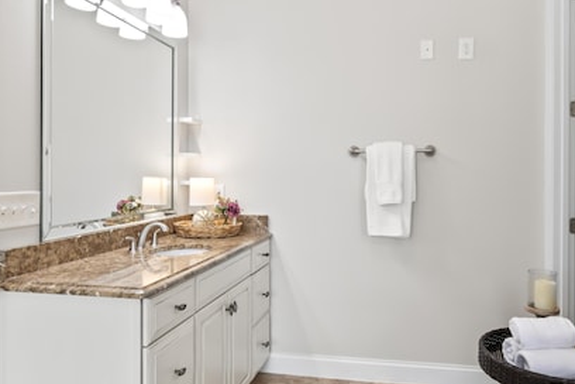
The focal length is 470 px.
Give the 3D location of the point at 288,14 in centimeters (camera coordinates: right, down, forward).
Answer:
(1, -102, 268)

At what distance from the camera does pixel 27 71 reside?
5.38ft

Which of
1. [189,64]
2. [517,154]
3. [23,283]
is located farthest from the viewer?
[189,64]

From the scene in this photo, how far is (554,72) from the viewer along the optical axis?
230 cm

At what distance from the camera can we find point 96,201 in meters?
1.98

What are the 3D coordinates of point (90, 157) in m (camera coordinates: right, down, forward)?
(-0.80, -0.14, 1.96)

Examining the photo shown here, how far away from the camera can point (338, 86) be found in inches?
103

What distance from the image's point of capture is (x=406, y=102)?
2.52 meters

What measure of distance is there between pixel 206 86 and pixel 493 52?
163 cm

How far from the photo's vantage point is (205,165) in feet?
9.20

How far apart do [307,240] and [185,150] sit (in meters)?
0.89

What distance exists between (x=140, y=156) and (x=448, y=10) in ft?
5.84

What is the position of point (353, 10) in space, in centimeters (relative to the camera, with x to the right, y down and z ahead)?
(37, -102, 259)

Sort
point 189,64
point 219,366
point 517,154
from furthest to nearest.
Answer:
point 189,64 > point 517,154 > point 219,366

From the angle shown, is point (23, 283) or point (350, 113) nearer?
point (23, 283)

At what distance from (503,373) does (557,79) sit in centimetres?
164

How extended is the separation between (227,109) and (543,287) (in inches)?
75.7

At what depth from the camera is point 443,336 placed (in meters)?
2.51

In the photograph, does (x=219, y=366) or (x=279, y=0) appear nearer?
(x=219, y=366)

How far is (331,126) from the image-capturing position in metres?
2.63

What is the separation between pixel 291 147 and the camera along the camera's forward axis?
2685 millimetres

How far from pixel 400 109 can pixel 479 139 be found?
449 millimetres

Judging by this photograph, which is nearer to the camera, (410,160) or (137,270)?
(137,270)
